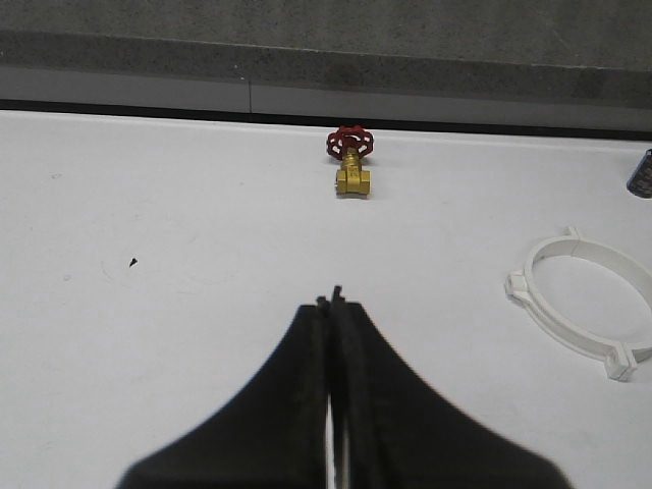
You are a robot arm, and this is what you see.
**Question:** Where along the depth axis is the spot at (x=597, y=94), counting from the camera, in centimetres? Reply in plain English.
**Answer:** The depth of the spot at (x=597, y=94) is 59.0 centimetres.

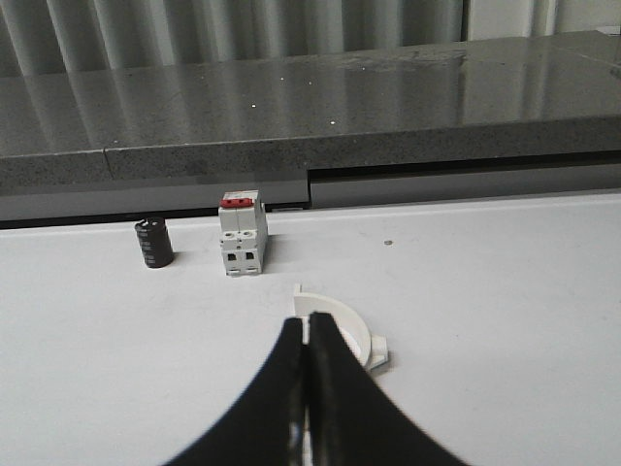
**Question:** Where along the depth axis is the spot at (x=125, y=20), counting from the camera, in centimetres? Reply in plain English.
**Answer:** The depth of the spot at (x=125, y=20) is 106.7 centimetres.

